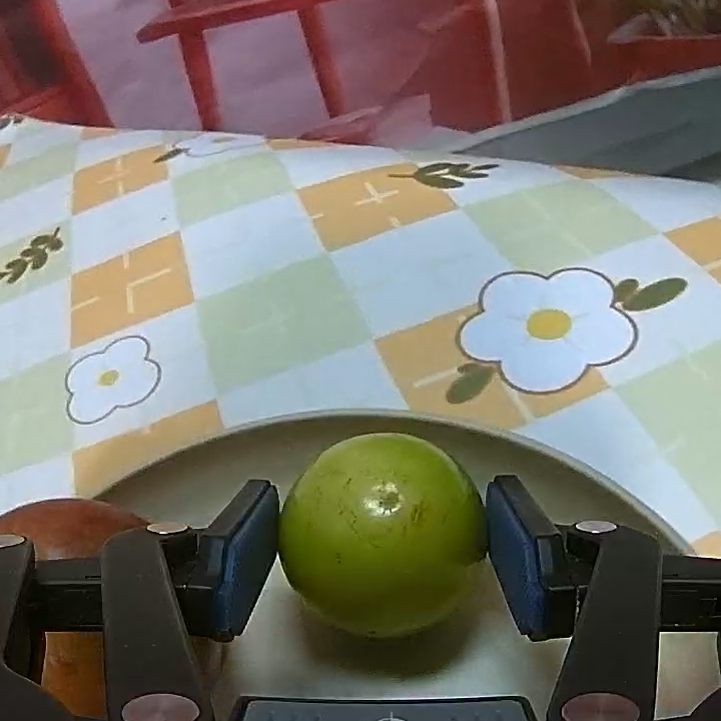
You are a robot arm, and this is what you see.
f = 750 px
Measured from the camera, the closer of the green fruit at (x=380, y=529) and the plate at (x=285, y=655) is the green fruit.
